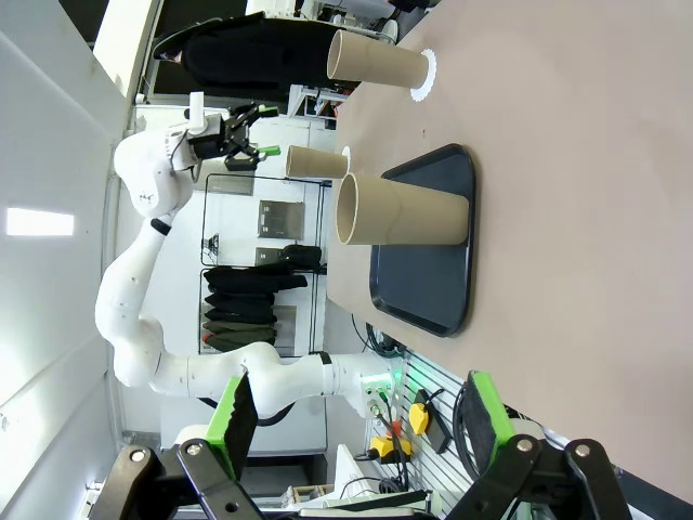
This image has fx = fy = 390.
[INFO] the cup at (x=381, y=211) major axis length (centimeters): 16.8
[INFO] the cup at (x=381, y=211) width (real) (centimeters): 7.2
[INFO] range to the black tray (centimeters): 61.3
